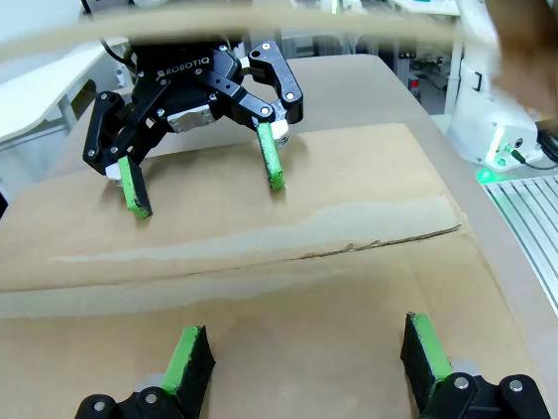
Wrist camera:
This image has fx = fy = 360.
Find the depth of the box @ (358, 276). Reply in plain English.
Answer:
The box @ (358, 276) sits about 0.179 metres away.
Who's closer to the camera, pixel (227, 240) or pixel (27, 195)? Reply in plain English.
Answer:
Pixel (227, 240) is the nearer one.
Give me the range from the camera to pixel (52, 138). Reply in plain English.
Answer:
Roughly 0.928 metres.
